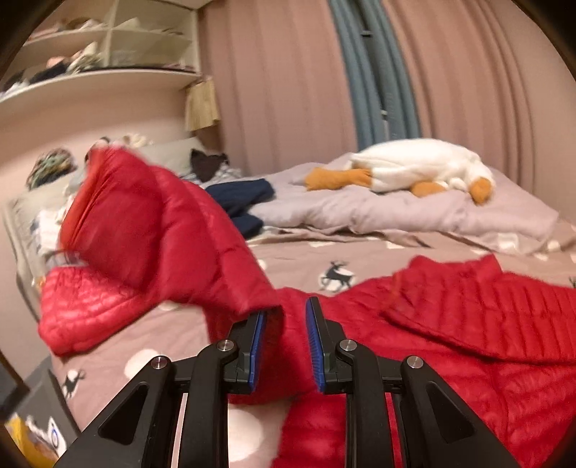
Question: Work out whether the surface at (305,113) or the surface at (356,76) is the more distant one.
(a) the surface at (356,76)
(b) the surface at (305,113)
Answer: b

Question: Does the surface at (281,90) appear deeper in the image than the surface at (392,115)?
(a) Yes
(b) No
Answer: a

Question: For my depth test, please say which of the surface at (324,140) and the surface at (477,224) is the farther object.
(a) the surface at (477,224)
(b) the surface at (324,140)
Answer: b

Question: Depth to the surface at (408,317), please.
(a) 218.9 centimeters
(b) 23.0 centimeters
(c) 103.2 centimeters
(d) 48.7 centimeters
Answer: b

Question: From the surface at (356,76), how far is the surface at (408,317)?
(a) 133.6 centimeters
(b) 273.0 centimeters
Answer: a

